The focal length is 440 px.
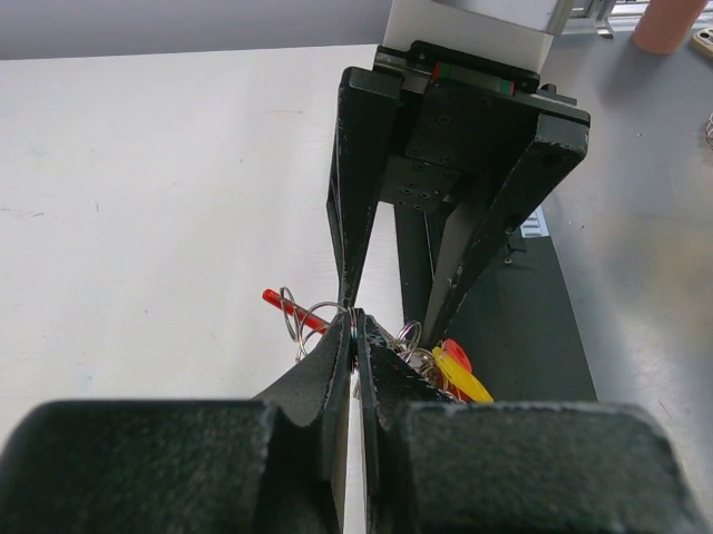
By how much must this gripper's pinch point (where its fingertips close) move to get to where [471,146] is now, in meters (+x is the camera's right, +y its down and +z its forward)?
(0.048, -0.070, 0.030)

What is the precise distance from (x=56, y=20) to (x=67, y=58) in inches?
2.35

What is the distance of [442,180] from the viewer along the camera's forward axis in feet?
0.68

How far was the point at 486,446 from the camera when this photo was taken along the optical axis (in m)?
0.03

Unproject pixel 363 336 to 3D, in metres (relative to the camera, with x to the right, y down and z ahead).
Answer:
(0.001, 0.017, 0.119)

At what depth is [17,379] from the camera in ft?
1.33

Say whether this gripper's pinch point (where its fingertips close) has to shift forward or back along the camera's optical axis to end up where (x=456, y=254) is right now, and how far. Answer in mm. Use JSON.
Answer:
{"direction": "forward", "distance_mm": 54}

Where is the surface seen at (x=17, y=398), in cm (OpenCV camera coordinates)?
(-31.5, 11.5, 39.8)

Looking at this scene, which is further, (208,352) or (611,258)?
(611,258)

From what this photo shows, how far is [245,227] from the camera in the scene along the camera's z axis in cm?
48.4

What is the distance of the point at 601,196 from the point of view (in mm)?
495

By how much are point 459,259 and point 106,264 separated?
0.41 meters

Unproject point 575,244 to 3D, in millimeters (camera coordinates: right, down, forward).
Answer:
(231, -32, 465)

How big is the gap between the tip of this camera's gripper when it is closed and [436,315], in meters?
0.07

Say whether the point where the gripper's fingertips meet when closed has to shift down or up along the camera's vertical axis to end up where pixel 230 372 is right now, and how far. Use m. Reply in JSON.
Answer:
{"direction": "down", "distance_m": 0.074}

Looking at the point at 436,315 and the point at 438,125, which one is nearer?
the point at 438,125

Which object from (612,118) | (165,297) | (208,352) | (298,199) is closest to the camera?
(208,352)

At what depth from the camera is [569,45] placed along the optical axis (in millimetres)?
628

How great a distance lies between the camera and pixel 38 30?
64.8 centimetres

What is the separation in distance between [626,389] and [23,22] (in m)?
0.91

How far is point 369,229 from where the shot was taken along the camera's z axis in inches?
7.62

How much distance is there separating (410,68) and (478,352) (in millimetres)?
305

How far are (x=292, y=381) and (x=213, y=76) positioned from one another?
62.9 cm

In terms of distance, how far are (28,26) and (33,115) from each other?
177 mm

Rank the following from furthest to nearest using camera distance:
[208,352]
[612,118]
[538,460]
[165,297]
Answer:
[612,118] → [165,297] → [208,352] → [538,460]

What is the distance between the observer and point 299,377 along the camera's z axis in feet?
0.30

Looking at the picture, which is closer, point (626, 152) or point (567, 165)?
point (567, 165)
